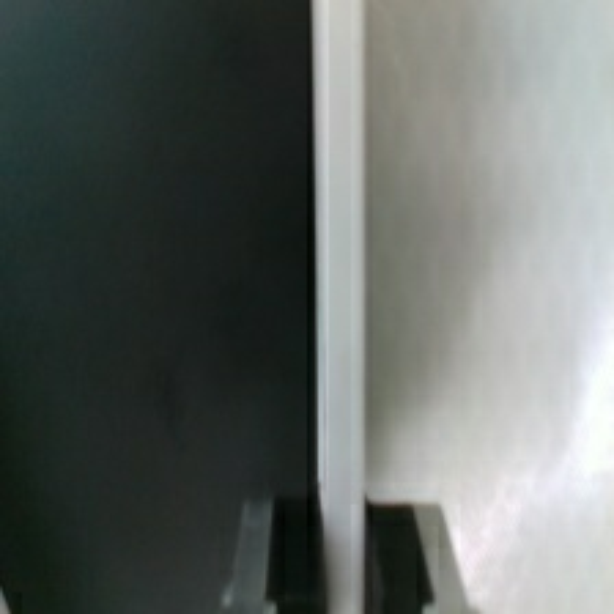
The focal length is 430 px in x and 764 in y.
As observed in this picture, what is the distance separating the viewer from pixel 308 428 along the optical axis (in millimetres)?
114

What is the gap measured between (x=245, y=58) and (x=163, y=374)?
49 mm

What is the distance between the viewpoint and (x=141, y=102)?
0.105 meters

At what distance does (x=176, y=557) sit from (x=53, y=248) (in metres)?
0.055

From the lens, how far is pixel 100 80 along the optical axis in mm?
104

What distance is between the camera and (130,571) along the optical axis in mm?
118

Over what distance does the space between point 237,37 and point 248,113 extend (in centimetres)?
1.0

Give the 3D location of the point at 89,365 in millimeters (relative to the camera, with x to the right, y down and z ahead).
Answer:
(-57, 9, 112)

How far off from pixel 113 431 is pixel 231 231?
4.3 centimetres

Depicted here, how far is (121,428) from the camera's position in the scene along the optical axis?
11.4 cm

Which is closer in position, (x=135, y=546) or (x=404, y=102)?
(x=404, y=102)

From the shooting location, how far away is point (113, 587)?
0.118 meters

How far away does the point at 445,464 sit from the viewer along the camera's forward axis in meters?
0.093

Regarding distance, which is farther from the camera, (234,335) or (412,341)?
(234,335)

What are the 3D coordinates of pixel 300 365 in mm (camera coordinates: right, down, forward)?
(-3, 9, 111)

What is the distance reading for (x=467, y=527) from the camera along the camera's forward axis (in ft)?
0.308

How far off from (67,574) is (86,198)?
0.058m

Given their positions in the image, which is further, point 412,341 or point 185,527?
point 185,527

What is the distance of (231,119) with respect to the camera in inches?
4.12

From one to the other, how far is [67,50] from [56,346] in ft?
0.137

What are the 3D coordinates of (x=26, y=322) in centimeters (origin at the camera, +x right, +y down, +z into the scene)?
(-7.3, 0.3, 11.1)
